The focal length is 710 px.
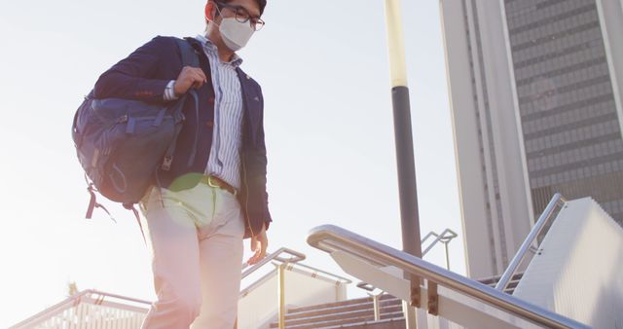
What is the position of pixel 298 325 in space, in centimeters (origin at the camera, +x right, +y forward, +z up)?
(-19, 1009, -230)

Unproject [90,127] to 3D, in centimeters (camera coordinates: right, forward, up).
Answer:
(-75, 241, 12)

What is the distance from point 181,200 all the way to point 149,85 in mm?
430

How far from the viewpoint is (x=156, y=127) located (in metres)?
2.42

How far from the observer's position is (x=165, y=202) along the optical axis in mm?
2432

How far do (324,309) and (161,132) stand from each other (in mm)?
8712

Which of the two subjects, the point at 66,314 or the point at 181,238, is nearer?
the point at 181,238

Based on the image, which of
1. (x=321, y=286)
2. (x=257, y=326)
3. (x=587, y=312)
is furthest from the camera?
(x=321, y=286)

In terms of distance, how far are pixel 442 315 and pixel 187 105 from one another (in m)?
1.29

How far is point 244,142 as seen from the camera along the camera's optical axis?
2.82m

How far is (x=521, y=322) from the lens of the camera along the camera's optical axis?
2916 mm

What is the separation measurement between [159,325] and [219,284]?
34 cm

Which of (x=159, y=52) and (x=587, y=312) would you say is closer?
(x=159, y=52)

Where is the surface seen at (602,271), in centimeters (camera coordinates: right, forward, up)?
(304, 740, -112)

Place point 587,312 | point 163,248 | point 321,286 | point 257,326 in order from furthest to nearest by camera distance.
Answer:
point 321,286 > point 257,326 > point 587,312 > point 163,248

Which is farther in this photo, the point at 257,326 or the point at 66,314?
the point at 257,326

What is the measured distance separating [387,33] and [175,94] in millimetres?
4816

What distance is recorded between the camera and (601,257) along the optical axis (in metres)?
7.54

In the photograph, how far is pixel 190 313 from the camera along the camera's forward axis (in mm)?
2299

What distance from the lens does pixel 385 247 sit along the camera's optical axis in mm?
2506

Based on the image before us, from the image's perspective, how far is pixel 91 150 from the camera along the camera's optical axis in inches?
93.4

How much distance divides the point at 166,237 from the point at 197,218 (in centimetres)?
16

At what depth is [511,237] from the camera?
3142 inches
